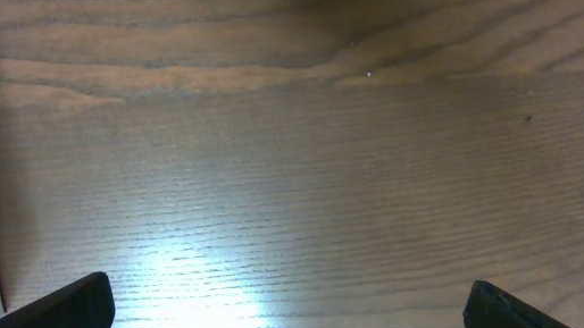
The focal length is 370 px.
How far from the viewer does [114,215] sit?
24.6cm

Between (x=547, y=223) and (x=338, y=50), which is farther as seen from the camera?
(x=547, y=223)

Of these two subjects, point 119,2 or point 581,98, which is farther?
point 581,98

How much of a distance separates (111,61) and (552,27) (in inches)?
11.65

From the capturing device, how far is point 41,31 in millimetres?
232

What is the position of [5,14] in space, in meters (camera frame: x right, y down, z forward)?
(-0.181, -0.094, 0.229)

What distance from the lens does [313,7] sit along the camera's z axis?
0.794 ft

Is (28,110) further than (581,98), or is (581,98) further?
(581,98)

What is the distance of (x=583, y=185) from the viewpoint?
10.52 inches

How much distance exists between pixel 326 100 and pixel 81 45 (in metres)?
0.16

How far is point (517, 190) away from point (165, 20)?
0.879ft

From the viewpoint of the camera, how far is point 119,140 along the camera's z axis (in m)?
0.24

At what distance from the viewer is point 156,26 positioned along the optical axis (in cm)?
23.6

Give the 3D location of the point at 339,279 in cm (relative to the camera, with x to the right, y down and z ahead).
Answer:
(3.4, 8.3, 26.2)

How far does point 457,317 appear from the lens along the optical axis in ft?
0.89

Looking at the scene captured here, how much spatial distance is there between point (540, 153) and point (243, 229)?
0.22 metres

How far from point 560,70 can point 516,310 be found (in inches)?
9.75

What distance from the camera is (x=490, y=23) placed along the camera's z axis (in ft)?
0.82

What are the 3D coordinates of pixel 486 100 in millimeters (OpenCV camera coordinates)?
(134, -44, 256)

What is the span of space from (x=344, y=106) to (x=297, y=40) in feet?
0.17

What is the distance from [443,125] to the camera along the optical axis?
25.6cm
